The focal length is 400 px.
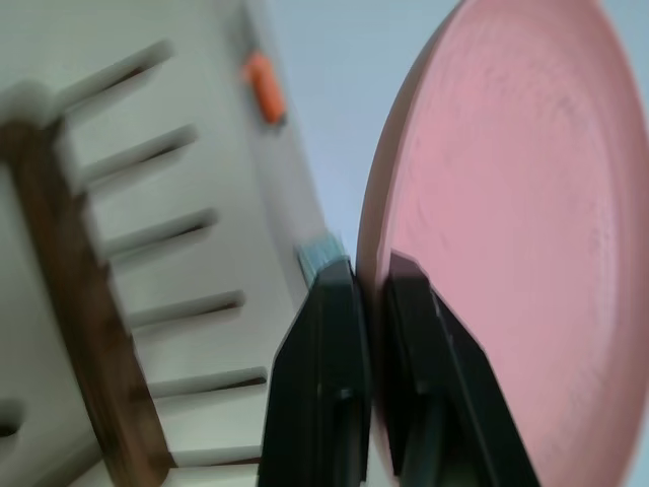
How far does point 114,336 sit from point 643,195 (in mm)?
287

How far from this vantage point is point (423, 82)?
0.09 m

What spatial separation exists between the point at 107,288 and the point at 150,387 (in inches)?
2.57

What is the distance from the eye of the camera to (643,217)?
20.5 cm

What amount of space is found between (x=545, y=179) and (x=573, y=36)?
0.06 metres

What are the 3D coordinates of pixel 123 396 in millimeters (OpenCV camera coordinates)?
(-103, 81, 209)

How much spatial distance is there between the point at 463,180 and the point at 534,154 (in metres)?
0.05

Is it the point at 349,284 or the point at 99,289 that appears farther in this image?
the point at 99,289

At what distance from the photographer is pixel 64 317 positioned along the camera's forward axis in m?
0.20

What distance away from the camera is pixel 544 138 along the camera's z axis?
0.541 feet

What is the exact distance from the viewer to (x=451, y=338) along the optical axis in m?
0.07

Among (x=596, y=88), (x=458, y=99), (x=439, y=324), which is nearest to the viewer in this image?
(x=439, y=324)

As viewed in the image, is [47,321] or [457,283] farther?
[47,321]

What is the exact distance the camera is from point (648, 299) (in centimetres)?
20.2

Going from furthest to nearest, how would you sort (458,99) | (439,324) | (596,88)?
(596,88), (458,99), (439,324)

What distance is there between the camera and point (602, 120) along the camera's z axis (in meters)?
0.19

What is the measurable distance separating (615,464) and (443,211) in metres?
0.14

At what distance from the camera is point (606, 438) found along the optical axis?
0.570 feet

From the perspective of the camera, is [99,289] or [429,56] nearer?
[429,56]

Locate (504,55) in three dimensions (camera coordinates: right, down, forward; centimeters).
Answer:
(6.6, -6.6, 14.0)

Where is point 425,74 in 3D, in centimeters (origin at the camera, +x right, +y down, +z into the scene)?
(2.3, -3.6, 8.6)

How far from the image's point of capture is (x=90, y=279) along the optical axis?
21.2 cm
